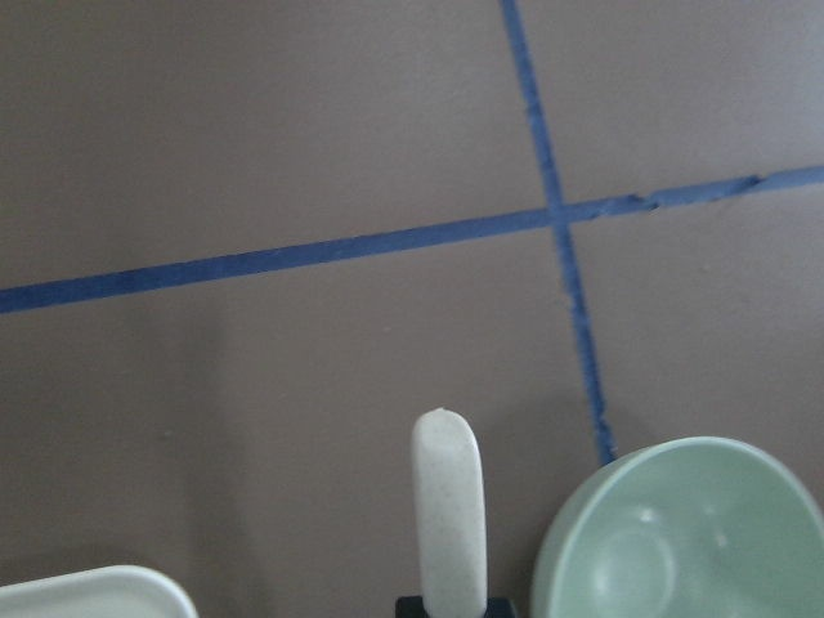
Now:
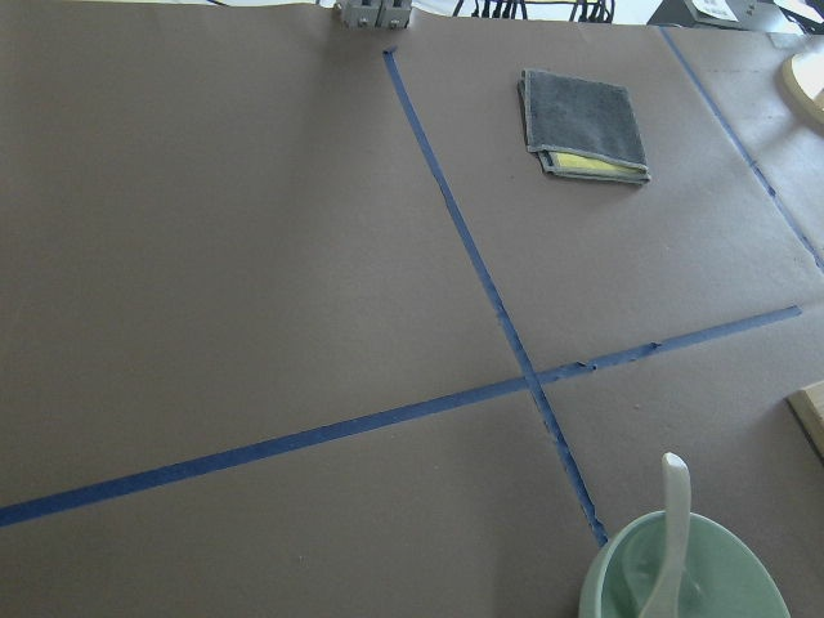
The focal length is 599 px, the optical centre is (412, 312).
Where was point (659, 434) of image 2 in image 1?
[726, 311]
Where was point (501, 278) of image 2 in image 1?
[543, 49]
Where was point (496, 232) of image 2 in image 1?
out of view
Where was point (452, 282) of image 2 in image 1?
[463, 48]
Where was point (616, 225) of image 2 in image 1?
out of view
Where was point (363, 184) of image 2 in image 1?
out of view
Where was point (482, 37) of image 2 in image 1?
out of view
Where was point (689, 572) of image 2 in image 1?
[716, 507]
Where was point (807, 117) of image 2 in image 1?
out of view
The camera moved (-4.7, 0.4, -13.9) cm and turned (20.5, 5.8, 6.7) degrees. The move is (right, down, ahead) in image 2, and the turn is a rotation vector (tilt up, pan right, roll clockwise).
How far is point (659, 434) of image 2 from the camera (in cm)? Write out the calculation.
Same point in image 1: (726, 311)
Lens distortion: small
Without the rotation = (726, 311) rotated by (-20.5, -5.8, -6.7) degrees = (677, 494)
Disparity in y = 494 − 434 = 60 px
Pixels from centre = 494 − 312 = 182 px
Depth = (focal length × move down − pixels from centre × move ahead) ÷ disparity = (599 × 0.4 − 182 × (-13.9)) ÷ 60 = (239.6 − (-2529.8)) ÷ 60 = 2769.4 ÷ 60 = 46.2 cm
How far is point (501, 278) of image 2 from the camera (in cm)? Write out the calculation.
Same point in image 1: (543, 49)
Lens distortion: small
Without the rotation = (543, 49) rotated by (-20.5, -5.8, -6.7) degrees = (455, 272)
Disparity in x = 455 − 501 = -46 px
Pixels from centre = 455 − 412 = 43 px
Depth = (focal length × move right − pixels from centre × move ahead) ÷ disparity = (599 × (-4.7) − 43 × (-13.9)) ÷ (-46) = (-2815.3 − (-597.7)) ÷ (-46) = -2217.6 ÷ (-46) = 48.2 cm
